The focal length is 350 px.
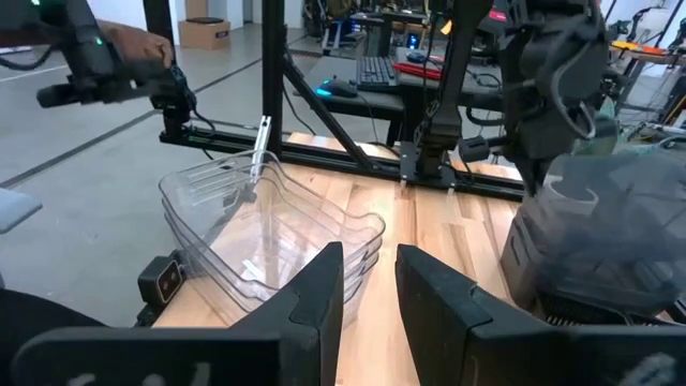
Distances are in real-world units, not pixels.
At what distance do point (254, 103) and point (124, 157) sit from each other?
1452mm

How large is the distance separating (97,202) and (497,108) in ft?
6.63

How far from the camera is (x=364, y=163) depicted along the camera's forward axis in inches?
31.52

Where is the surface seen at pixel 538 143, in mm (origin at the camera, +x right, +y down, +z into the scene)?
(234, -61, 406)

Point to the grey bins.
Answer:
[611,224]

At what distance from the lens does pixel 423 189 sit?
2.575 feet

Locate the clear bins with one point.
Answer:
(268, 236)

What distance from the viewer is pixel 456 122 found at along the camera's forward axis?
0.70m

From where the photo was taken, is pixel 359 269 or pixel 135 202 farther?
pixel 135 202

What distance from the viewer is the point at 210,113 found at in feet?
10.21

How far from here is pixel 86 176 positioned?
2.07 metres

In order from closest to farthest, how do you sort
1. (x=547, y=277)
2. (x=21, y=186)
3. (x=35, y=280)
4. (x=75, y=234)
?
(x=547, y=277), (x=35, y=280), (x=75, y=234), (x=21, y=186)

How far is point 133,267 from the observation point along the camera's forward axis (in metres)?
1.52

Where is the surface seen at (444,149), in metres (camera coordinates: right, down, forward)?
(0.224, -0.098, 0.754)

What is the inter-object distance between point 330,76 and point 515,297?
3.107 ft

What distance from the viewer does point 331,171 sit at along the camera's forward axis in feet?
2.65

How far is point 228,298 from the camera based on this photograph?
0.43 m

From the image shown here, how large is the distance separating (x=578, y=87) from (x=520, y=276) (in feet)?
0.88

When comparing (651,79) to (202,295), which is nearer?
(202,295)
